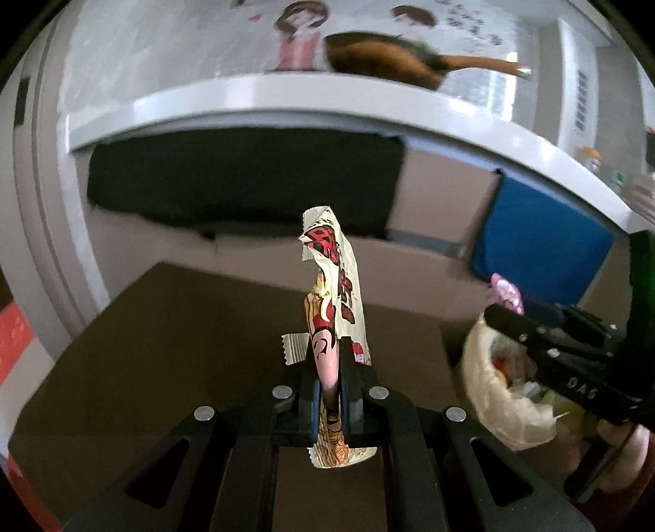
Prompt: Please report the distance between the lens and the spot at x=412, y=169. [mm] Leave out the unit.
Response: 315

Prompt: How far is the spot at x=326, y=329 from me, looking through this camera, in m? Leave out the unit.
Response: 0.098

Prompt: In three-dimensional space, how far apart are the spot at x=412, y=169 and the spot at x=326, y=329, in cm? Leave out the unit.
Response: 29.9

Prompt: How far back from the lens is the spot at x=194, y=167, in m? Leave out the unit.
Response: 0.326

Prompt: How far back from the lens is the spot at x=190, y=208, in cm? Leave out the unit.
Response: 36.2

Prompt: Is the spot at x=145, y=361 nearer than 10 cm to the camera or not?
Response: No.

